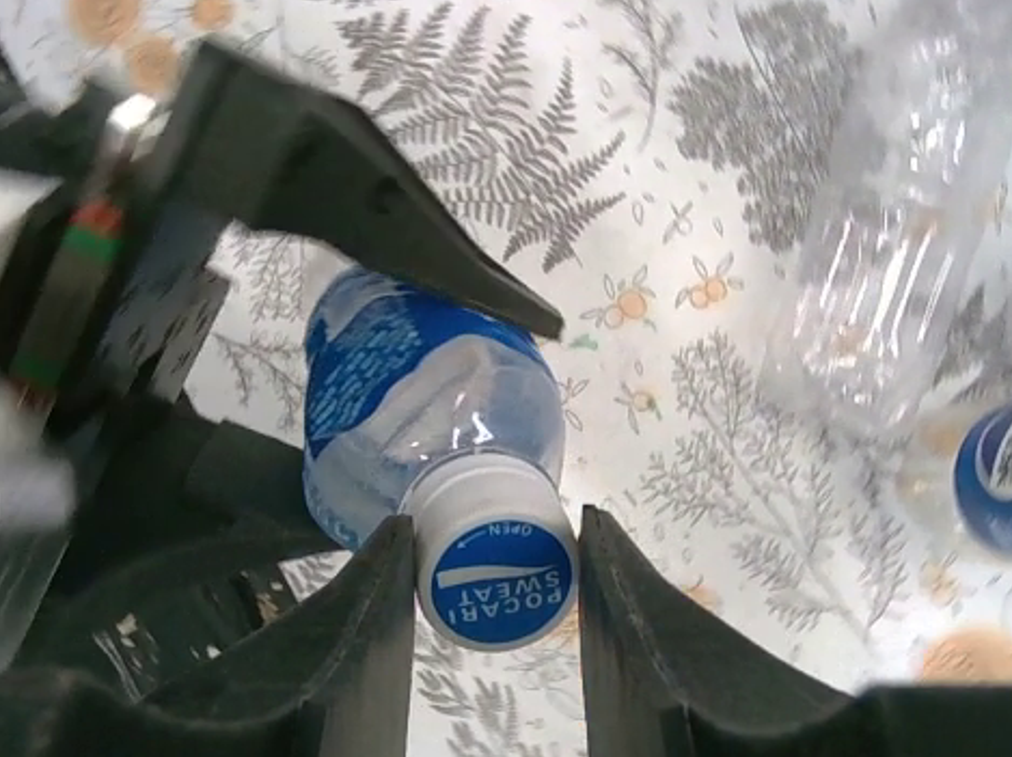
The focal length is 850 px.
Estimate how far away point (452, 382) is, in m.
0.177
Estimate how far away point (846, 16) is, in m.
0.372
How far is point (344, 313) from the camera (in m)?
0.210
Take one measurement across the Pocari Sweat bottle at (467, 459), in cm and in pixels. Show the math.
Physical size ≈ 5.8 cm
Edge pixels: (305, 459), (562, 459)
Size in pixels = 562 - 305 = 257 px
